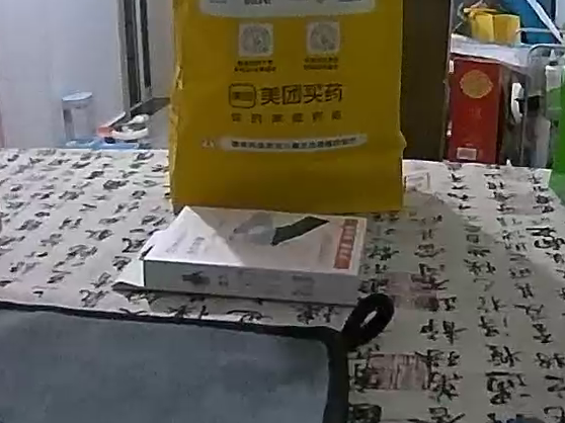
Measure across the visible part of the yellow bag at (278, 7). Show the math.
Physical span ~ 16.3 cm
Edges: (174, 7), (401, 7)
Span in the image = 401 - 174 = 227 px
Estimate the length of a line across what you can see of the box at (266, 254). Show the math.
Physical span ~ 13.2 cm
Edges: (150, 246), (361, 261)
Span in the image = sqrt((361 - 150)**2 + (261 - 246)**2) = 212 px
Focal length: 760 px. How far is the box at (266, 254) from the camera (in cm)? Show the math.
Distance from the camera = focal length * physical span / span in the image = 760 * 13.2 / 212 = 47.3 cm
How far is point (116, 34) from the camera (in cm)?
351.2
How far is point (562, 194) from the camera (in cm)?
60.0
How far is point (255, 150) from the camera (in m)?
0.541
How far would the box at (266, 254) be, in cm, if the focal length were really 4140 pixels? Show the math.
Distance from the camera = focal length * physical span / span in the image = 4140 * 13.2 / 212 = 257.8 cm
